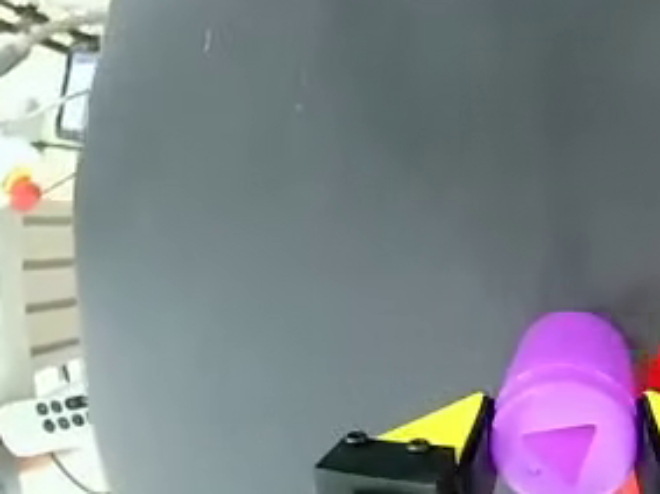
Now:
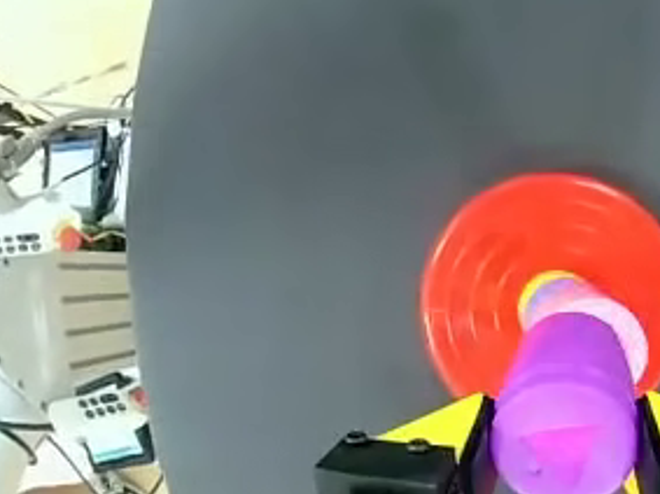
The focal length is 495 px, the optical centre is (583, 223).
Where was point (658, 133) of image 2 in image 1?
out of view
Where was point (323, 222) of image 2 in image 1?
[411, 259]
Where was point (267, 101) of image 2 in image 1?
out of view
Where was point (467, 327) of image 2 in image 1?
out of view
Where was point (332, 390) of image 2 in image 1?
out of view
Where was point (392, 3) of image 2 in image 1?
out of view
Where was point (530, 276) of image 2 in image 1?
out of view
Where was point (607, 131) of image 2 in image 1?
out of view
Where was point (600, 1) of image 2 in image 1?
out of view
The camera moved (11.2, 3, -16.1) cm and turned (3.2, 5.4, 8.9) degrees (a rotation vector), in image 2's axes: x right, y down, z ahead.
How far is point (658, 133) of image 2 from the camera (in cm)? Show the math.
Same point in image 1: out of view, so can't triangulate
Depth by eye ≈ 33.8 cm
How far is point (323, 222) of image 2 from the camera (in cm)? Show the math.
Same point in image 1: (411, 259)
Lens distortion: too large to triangulate
Depth by eye ≈ 30.6 cm
